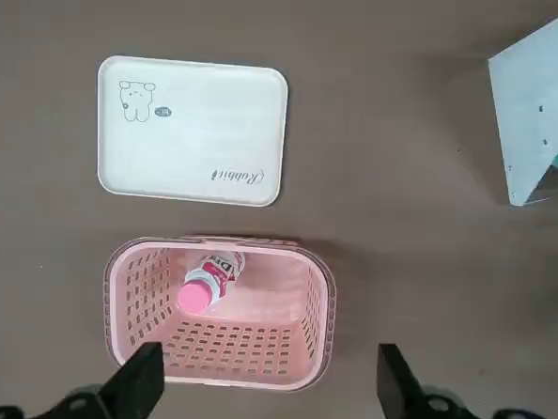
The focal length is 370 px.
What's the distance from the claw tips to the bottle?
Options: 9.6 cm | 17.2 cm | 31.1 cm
31.1 cm
